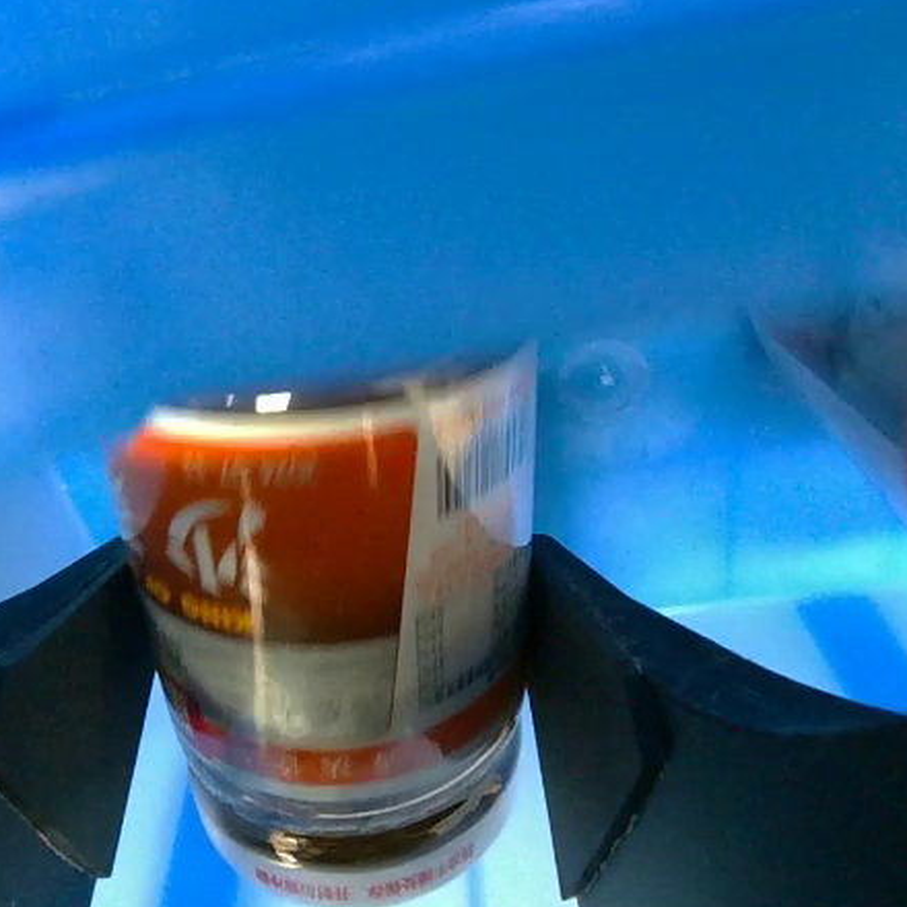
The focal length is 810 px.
Can you estimate how wide the stubby shaker actually is? Tell me briefly.
I'd say 0.055m.
I'd like the distance from the camera to the stubby shaker. Tell me briefly.
Somewhere near 0.098m.
